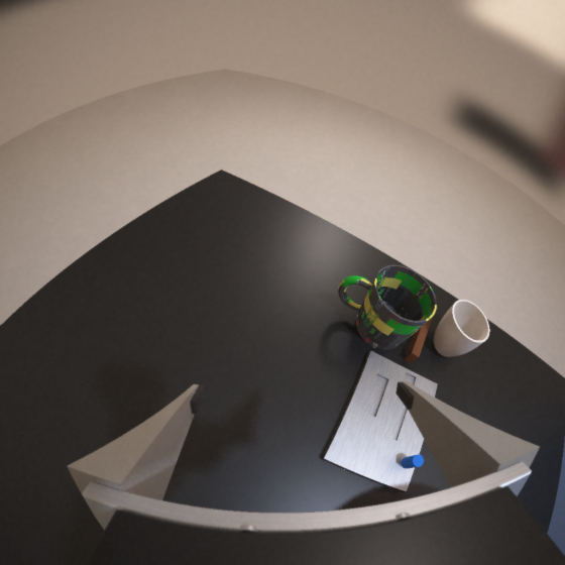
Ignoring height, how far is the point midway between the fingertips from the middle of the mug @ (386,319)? roughly 0.206m
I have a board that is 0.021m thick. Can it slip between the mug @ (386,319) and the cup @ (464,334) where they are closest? yes
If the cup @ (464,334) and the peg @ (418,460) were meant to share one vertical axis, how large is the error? roughly 0.185m
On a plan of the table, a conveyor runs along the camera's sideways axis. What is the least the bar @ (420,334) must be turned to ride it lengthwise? roughly 56 deg
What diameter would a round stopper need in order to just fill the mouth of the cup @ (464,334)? roughly 0.061m
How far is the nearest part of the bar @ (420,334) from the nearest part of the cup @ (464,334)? roughly 0.012m
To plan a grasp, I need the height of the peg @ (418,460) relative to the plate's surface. roughly 0.024m
